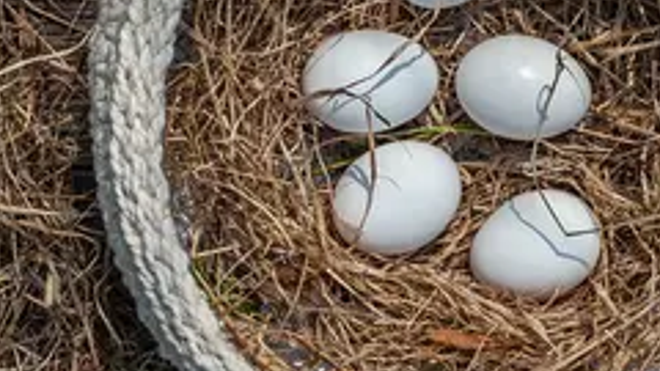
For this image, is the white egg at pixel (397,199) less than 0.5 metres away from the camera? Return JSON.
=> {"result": false}
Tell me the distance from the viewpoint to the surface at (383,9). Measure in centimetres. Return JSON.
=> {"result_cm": 113.4}
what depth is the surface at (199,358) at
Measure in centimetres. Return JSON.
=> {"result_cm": 108.0}
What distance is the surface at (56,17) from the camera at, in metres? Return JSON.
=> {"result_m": 1.145}
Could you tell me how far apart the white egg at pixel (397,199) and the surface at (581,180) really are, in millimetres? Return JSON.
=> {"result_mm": 82}
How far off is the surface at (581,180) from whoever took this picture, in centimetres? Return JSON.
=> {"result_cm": 114.2}
